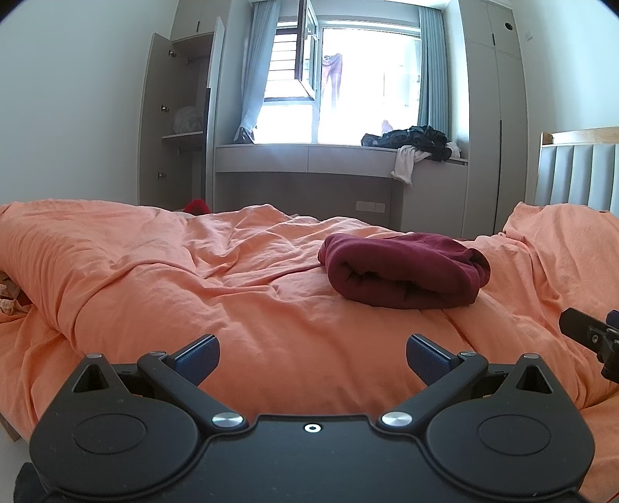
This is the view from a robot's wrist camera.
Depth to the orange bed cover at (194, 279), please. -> approx. 34.4 cm
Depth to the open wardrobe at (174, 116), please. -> approx. 198.8 cm
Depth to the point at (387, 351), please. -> approx. 25.0 cm
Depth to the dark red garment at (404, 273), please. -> approx. 28.6 cm
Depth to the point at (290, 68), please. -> approx. 223.7 cm
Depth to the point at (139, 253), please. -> approx. 44.2 cm
